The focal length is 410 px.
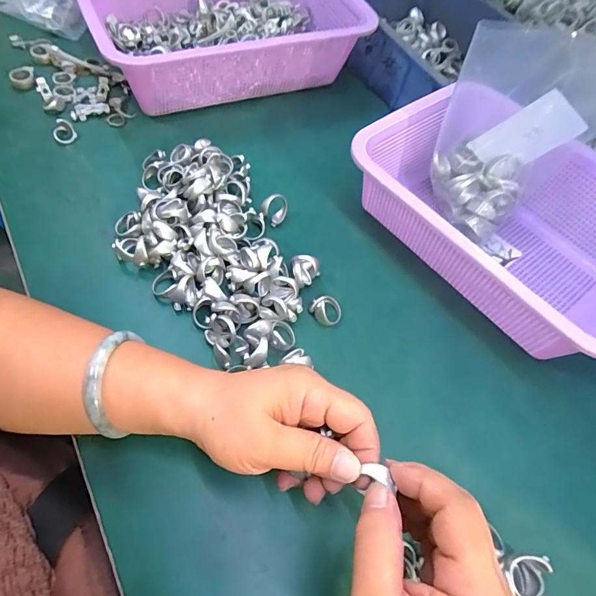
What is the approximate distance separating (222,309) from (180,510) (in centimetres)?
14.5

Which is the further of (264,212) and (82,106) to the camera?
(82,106)

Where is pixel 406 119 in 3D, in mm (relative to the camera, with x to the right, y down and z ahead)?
(99, -166, 406)

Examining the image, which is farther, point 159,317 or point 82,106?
point 82,106

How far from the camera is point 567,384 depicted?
0.36 m

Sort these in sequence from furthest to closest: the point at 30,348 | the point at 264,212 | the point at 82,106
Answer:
the point at 82,106 → the point at 264,212 → the point at 30,348

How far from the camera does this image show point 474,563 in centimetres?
17.9

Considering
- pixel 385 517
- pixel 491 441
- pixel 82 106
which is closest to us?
pixel 385 517

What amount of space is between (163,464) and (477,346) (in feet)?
0.89

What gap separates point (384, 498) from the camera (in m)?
0.21

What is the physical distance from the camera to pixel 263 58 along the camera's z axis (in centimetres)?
46.8

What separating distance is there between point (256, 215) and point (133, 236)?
0.371 ft

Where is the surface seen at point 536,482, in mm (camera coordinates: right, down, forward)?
(169, 133, 314)

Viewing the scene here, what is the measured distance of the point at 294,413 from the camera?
0.23 meters

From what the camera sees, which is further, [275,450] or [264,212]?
[264,212]

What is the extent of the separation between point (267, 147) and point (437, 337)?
0.27m

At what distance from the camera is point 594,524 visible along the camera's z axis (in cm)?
30.3

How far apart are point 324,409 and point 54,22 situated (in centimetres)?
56.3

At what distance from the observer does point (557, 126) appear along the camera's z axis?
1.234 ft

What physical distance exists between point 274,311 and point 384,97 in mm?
331

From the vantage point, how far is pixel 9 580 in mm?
165

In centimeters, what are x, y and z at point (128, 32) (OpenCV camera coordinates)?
(-20.9, -32.3, 49.6)

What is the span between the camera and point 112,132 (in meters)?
0.44
